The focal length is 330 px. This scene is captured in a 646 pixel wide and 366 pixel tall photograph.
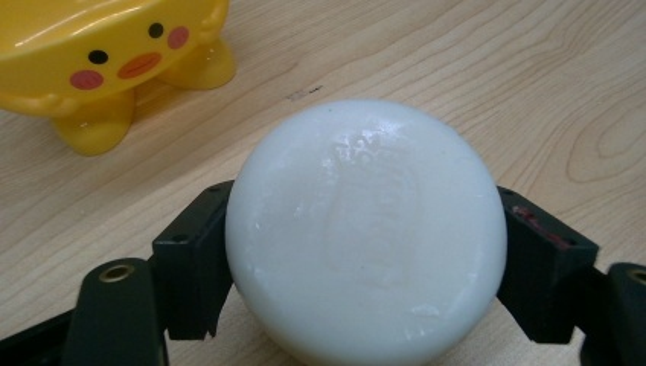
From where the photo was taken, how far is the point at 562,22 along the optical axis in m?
0.193

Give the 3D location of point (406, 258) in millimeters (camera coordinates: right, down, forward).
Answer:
(17, 15, 68)

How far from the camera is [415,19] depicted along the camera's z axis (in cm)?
19.4

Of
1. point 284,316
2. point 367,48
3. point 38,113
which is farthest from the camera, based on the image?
point 367,48

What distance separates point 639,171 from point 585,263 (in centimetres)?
12.2

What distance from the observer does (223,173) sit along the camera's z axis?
14.6 cm

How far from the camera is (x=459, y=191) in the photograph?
0.073 m

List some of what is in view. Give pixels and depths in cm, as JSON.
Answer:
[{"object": "round white soap bar", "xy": [366, 232], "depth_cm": 6.9}]

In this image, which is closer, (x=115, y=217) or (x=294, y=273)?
(x=294, y=273)

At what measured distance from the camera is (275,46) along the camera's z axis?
0.600 feet

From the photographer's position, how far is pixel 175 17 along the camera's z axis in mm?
119

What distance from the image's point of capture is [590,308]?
6.5 cm

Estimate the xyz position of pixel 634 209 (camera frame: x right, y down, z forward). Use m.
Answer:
(0.131, 0.011, 0.138)

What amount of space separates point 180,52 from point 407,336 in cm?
13.1

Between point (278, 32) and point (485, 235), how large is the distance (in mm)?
164

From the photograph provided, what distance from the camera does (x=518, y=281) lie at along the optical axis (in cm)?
7.6

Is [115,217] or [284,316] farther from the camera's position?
[115,217]

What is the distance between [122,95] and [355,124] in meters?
0.129
